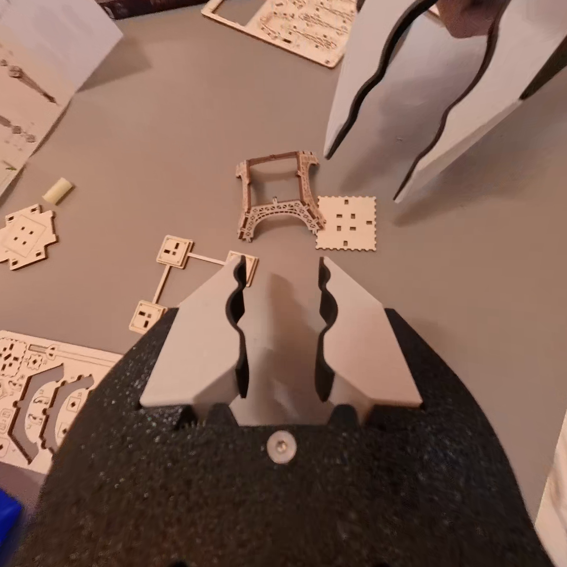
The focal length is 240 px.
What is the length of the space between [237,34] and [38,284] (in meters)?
0.31

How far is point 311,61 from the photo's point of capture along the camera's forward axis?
0.23m

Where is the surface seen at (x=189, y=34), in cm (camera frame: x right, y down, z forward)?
(-10.1, -26.8, 25.5)

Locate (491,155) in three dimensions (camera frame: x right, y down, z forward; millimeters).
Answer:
(170, -105, 195)

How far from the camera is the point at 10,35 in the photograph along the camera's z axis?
211 mm

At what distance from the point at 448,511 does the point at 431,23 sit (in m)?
0.36

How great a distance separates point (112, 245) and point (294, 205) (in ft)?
0.54

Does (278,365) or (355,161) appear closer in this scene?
(278,365)

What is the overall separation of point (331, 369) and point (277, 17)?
13.67 inches

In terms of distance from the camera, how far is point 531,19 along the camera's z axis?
0.300ft

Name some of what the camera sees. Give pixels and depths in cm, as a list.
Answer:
- small pale cylinder (58,190): 22.0 cm

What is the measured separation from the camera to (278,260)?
0.19 metres

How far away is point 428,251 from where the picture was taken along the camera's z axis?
0.603ft

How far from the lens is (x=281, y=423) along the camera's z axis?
0.17 metres

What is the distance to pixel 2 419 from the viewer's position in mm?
184

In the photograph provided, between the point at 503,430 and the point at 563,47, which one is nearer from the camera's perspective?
the point at 563,47

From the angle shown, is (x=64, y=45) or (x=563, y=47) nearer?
(x=563, y=47)

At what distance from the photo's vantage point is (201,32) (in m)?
0.25
